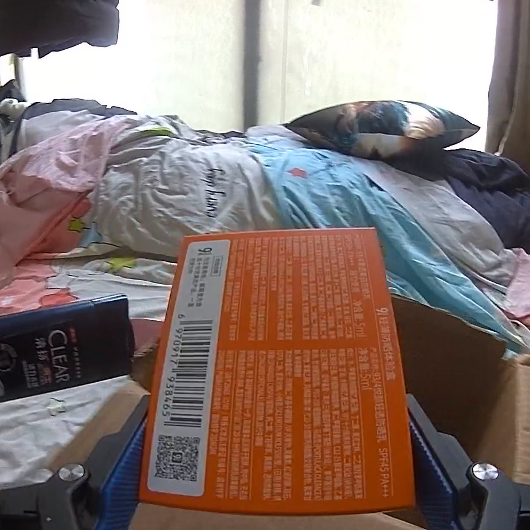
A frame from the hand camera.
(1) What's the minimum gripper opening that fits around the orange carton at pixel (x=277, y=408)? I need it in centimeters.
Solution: 7.4
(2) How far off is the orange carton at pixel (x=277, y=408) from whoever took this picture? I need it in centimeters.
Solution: 9.4
